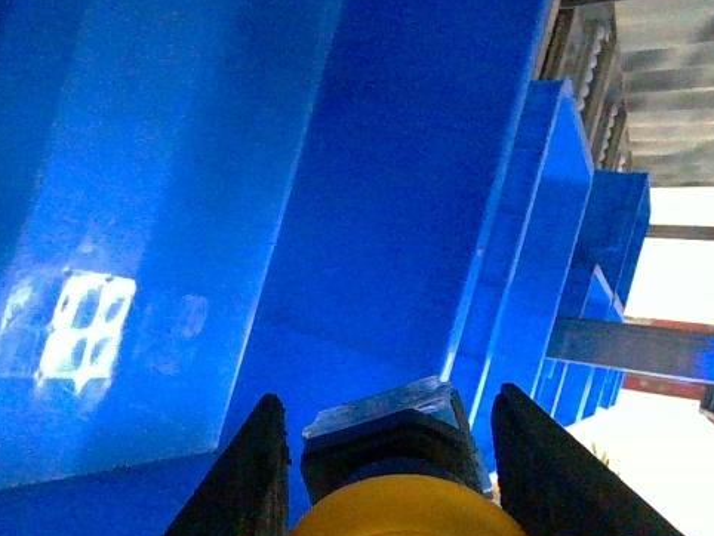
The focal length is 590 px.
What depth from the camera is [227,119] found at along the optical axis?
0.389 m

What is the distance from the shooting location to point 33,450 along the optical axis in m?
0.309

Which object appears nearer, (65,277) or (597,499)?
(597,499)

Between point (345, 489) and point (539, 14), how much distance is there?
0.405 meters

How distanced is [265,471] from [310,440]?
0.021 meters

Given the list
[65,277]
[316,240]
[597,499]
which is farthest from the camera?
[316,240]

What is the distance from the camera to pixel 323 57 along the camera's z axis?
466 millimetres

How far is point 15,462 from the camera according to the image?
0.300 m

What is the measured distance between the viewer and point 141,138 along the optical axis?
1.101 ft

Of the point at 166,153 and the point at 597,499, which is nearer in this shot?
the point at 597,499

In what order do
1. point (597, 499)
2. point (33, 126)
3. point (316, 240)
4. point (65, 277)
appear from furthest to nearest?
point (316, 240), point (65, 277), point (33, 126), point (597, 499)

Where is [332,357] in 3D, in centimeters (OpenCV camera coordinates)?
(-1.8, 6.4, 42.5)

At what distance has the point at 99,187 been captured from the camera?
318 mm

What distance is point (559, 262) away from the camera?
760 mm

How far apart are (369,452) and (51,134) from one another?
8.9cm

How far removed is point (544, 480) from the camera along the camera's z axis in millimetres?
78

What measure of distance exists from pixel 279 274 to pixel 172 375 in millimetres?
112

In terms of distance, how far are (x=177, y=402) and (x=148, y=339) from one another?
2.24 inches

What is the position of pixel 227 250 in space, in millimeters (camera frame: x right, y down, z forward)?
(-92, -12, 415)

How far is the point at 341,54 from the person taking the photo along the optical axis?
1.526 feet

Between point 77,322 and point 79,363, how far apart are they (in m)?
0.025

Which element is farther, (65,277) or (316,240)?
(316,240)

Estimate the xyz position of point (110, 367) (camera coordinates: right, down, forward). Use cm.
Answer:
(-14.9, 6.0, 34.7)
